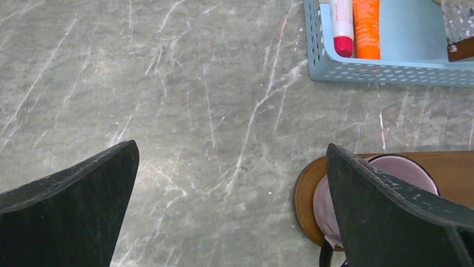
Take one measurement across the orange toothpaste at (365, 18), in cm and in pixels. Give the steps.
Actual size ≈ 3.2 cm
Edge pixels: (353, 18), (378, 19)
Size in the image = √((378 − 353)² + (19 − 18)²) = 25 px
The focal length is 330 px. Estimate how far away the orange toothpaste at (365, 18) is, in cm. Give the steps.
Distance = focal length × actual size / size in the image = 330 × 3.2 / 25 = 42.2 cm
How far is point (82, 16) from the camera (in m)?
0.377
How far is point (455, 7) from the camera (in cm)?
32.0
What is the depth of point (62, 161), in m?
0.336
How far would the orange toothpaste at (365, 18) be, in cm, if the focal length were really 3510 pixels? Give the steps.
Distance = focal length × actual size / size in the image = 3510 × 3.2 / 25 = 449.3 cm
